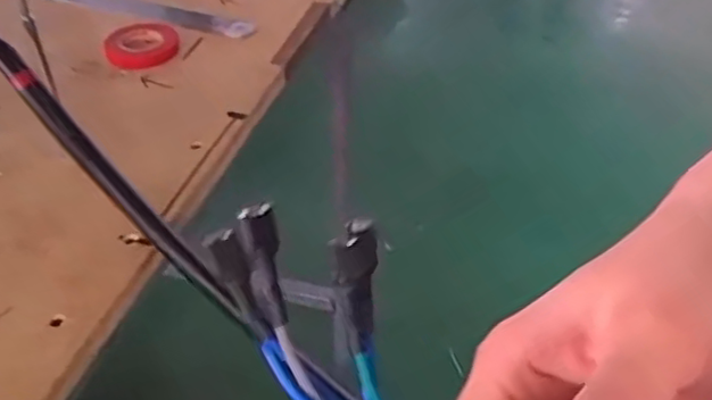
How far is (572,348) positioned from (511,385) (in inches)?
0.84

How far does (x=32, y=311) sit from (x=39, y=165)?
13.5cm

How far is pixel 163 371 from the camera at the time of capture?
109.5 cm

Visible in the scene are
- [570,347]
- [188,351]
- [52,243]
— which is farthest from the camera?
[188,351]

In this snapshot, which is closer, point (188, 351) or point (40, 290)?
point (40, 290)

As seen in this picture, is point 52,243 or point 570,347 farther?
point 52,243

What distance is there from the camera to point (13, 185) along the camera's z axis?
0.473 m

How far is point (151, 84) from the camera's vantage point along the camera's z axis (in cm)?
57.0

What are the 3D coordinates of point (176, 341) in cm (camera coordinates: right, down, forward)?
(-26.7, 21.1, 108.1)

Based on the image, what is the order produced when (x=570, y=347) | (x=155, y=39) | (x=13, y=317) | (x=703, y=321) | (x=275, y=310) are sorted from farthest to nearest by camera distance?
(x=155, y=39)
(x=13, y=317)
(x=570, y=347)
(x=703, y=321)
(x=275, y=310)

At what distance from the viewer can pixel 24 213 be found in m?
0.450

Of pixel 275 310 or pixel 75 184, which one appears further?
pixel 75 184

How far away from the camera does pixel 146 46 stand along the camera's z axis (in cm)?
61.1

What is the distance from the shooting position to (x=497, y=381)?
213 millimetres

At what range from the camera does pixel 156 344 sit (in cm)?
106.9

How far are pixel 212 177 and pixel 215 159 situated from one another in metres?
0.014

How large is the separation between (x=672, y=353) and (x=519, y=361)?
1.75 inches

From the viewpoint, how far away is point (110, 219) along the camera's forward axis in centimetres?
43.8

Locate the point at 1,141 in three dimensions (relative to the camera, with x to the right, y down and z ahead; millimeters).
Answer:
(-250, -41, 511)

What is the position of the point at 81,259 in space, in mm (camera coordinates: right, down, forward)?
(-160, 35, 424)

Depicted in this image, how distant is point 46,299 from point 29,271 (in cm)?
2.9

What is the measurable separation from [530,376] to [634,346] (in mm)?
35

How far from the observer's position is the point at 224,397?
1.149 meters
